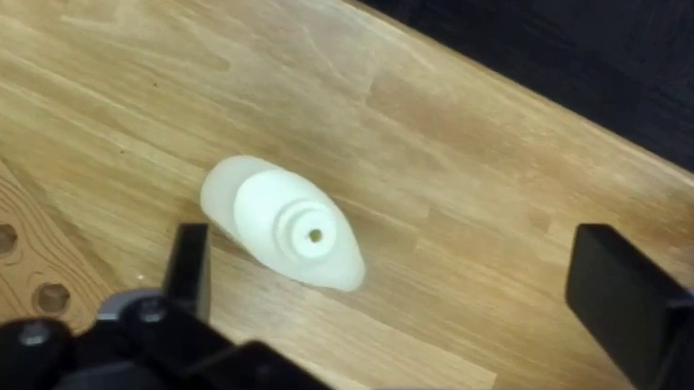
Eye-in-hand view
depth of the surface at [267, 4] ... 269mm.
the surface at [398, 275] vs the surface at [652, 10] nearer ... The surface at [398, 275].
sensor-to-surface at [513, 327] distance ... 305mm.
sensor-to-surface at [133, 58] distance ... 255mm.
